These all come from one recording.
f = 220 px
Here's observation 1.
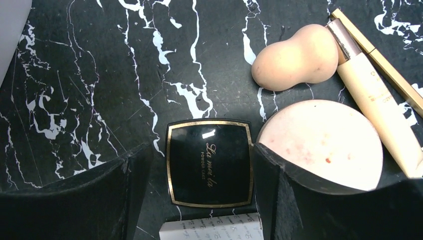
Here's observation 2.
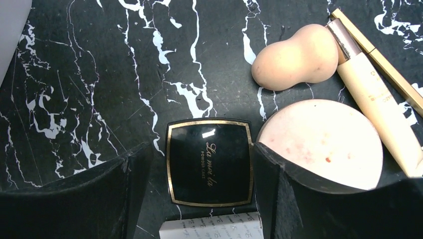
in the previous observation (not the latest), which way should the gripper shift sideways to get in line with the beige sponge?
right
